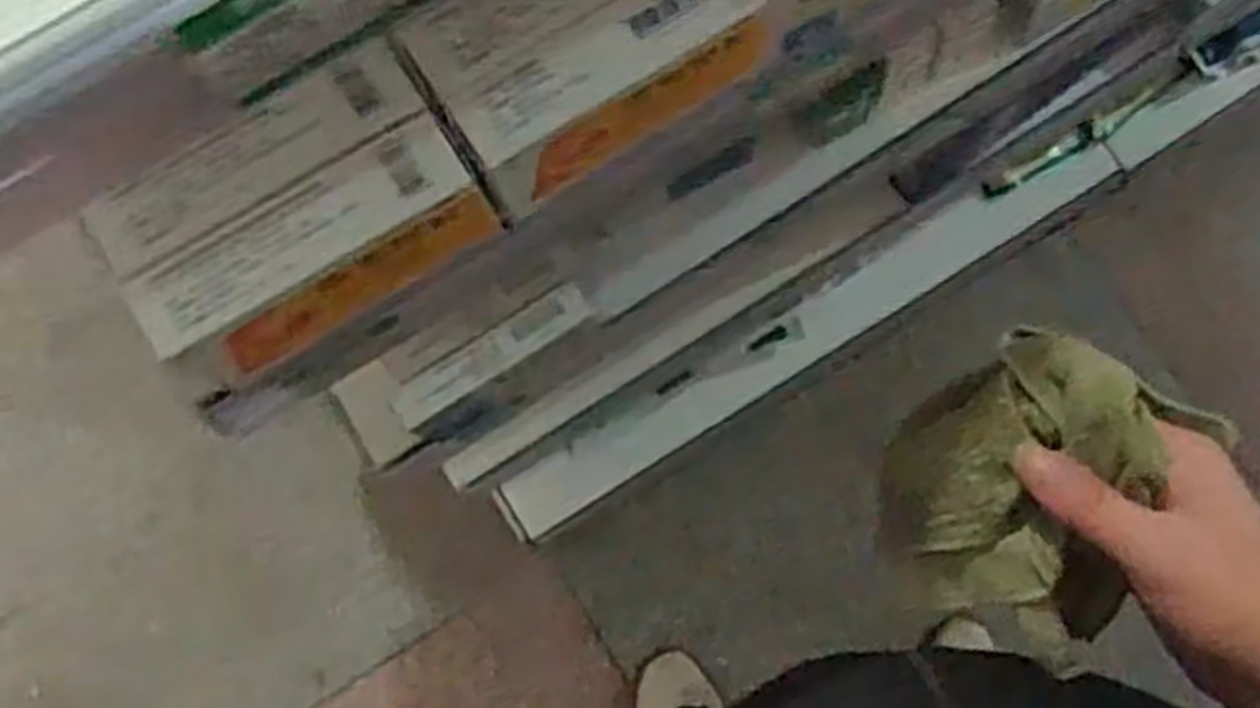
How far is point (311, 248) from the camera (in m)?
0.434
